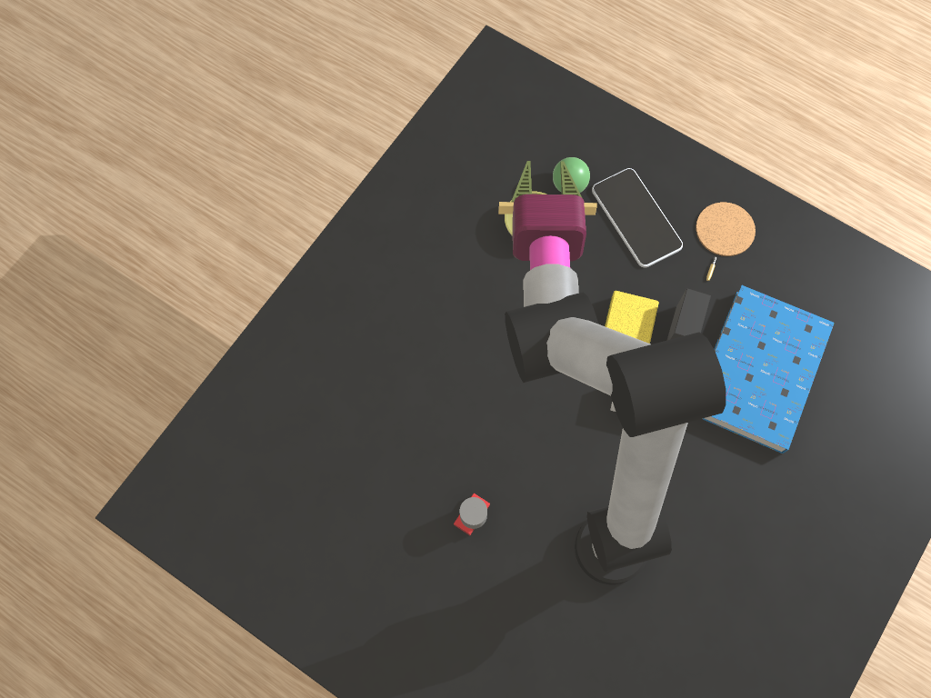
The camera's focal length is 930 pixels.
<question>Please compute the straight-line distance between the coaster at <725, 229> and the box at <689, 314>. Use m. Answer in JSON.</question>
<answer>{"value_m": 0.19}</answer>
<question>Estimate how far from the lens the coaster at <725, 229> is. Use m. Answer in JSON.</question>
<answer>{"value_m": 1.41}</answer>
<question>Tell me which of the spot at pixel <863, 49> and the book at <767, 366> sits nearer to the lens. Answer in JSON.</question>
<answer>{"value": "book at <767, 366>"}</answer>
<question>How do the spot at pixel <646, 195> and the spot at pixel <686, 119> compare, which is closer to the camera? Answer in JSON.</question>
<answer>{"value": "spot at pixel <646, 195>"}</answer>
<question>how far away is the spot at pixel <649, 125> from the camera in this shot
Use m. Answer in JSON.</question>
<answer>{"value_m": 1.47}</answer>
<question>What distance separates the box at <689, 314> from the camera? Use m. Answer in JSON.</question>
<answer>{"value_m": 1.30}</answer>
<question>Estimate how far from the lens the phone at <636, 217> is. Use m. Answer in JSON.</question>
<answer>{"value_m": 1.41}</answer>
